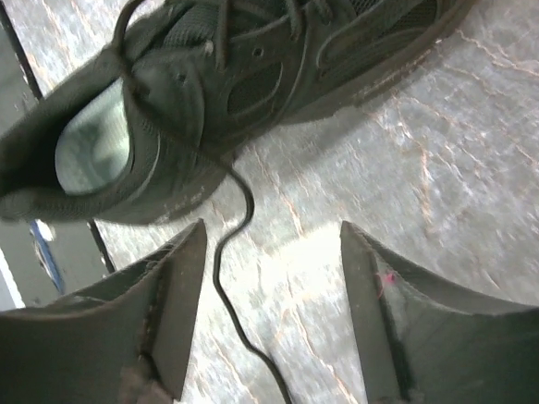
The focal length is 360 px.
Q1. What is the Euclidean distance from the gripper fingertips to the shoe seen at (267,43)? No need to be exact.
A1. Around 7 centimeters

